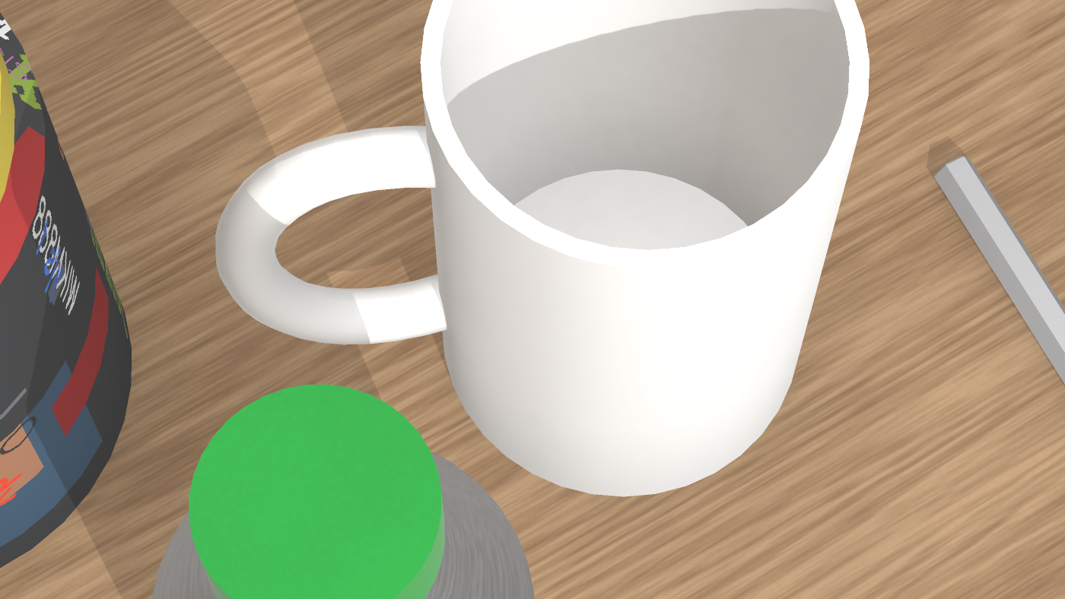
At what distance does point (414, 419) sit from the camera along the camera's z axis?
1.592ft

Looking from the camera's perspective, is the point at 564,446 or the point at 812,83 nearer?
the point at 812,83

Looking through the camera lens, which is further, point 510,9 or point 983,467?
point 983,467

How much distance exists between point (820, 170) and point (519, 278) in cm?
4.9

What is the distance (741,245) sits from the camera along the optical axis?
38.1cm

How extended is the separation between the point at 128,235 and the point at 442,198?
0.113 meters

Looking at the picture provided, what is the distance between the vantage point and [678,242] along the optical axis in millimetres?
495

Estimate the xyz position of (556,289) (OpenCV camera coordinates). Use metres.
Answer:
(0.004, -0.001, 0.394)

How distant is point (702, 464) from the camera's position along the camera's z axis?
472 mm

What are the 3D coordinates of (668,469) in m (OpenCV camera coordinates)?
(0.024, 0.031, 0.468)

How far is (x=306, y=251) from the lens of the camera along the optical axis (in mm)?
498

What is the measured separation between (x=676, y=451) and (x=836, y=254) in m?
0.062

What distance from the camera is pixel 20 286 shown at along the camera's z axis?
396 mm

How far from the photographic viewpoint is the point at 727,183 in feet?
1.604

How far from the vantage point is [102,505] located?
479mm

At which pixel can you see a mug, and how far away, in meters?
(608, 169), 0.500 meters

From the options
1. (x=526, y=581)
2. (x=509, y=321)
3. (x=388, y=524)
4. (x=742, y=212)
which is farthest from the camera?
(x=742, y=212)

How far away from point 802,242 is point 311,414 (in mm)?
111
